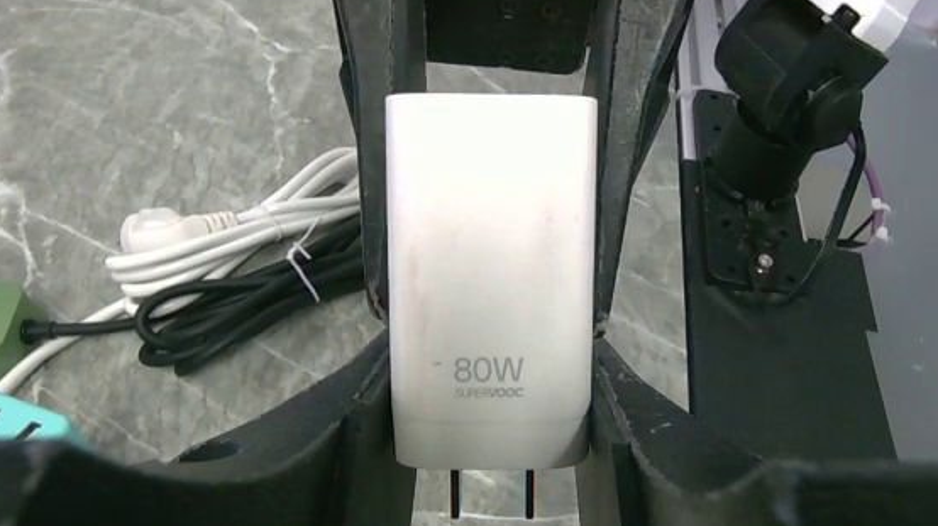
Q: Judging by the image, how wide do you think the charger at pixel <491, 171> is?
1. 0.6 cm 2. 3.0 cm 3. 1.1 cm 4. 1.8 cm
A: 2.
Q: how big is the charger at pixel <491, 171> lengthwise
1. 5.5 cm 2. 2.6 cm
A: 1.
